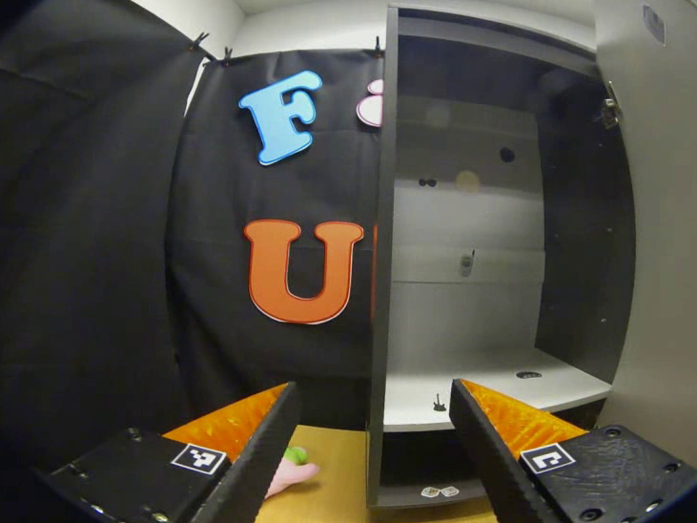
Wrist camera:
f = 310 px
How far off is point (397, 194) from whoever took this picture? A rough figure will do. Around 528 millimetres.
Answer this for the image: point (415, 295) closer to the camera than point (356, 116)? yes
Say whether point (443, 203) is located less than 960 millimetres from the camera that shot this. yes
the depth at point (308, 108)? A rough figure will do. About 765 millimetres.
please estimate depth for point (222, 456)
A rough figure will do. It's 72 millimetres away.
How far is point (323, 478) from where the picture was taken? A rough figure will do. Roughly 480 millimetres.
